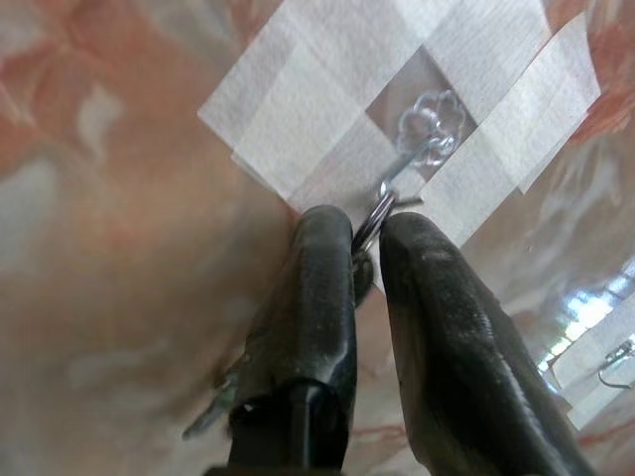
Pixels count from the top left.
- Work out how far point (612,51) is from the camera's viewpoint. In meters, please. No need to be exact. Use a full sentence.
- The camera is separated from point (612,51) by 0.13 m.
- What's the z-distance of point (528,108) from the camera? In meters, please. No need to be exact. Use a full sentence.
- Point (528,108) sits 0.13 m from the camera.
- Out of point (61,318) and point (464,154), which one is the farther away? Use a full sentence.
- In terms of distance to the camera, between point (61,318) and point (464,154) the larger belongs to point (464,154).
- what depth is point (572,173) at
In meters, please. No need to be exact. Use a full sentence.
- Measured from the camera, point (572,173) is 0.15 m away.
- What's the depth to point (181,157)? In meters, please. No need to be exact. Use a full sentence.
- The distance between the lens and point (181,157) is 0.10 m.
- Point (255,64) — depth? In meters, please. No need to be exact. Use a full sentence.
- In this image, the depth of point (255,64) is roughly 0.10 m.
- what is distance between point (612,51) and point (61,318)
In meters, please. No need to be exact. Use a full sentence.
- The distance from point (612,51) to point (61,318) is 0.19 m.
